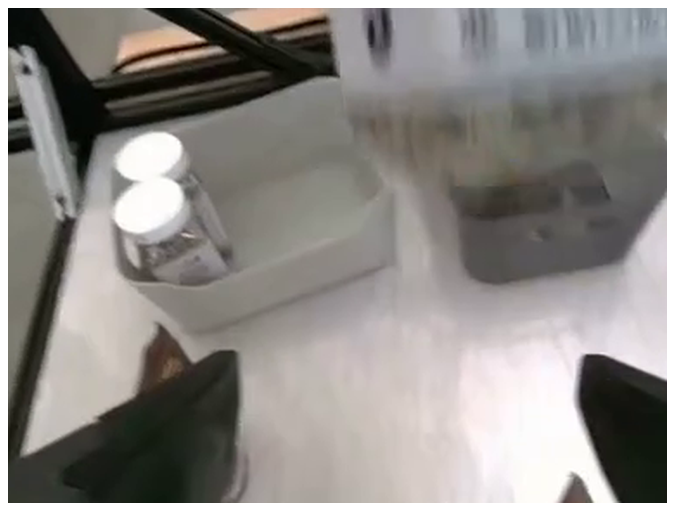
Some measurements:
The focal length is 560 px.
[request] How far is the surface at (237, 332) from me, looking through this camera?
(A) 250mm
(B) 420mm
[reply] (B) 420mm
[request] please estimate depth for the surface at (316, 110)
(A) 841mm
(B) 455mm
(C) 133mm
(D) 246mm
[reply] (B) 455mm
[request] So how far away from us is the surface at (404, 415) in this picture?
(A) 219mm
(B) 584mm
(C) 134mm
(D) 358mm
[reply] (D) 358mm
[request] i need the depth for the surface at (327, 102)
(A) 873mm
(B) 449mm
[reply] (B) 449mm
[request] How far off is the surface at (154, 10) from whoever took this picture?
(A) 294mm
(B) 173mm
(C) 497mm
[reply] (C) 497mm
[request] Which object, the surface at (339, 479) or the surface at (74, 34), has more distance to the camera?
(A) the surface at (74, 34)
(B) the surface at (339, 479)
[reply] (A) the surface at (74, 34)
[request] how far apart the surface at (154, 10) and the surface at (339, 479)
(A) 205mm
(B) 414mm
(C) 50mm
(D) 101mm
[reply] (B) 414mm
